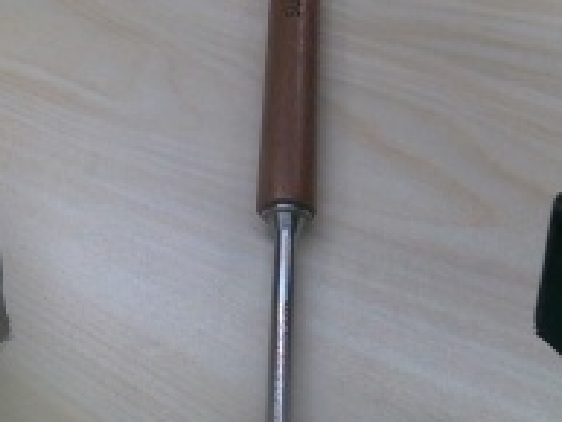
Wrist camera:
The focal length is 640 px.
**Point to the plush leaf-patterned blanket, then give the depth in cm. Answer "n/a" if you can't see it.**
n/a

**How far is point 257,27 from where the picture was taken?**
23 centimetres.

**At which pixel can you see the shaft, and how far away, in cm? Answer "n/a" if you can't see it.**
281,371, 16 centimetres

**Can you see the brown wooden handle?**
Yes.

